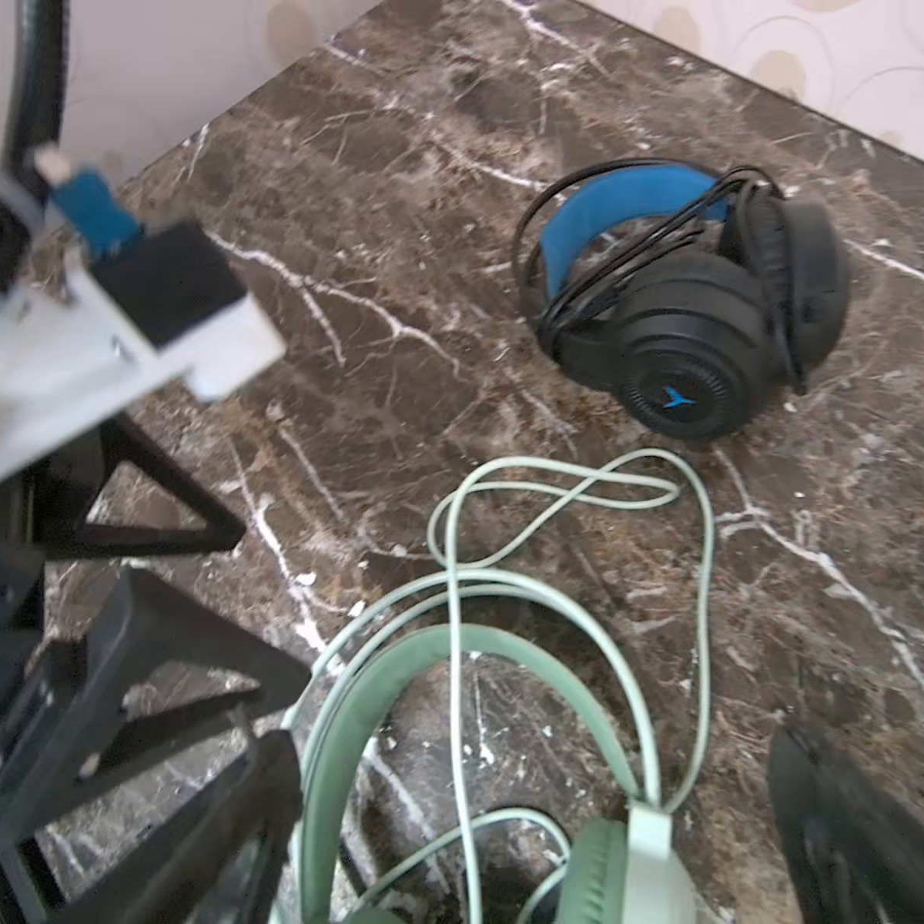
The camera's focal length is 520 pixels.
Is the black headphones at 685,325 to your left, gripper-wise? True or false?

false

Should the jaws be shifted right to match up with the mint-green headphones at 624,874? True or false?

true

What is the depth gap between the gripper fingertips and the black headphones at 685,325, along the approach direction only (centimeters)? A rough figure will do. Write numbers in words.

nineteen centimetres

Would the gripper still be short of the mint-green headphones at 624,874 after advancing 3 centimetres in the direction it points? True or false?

true

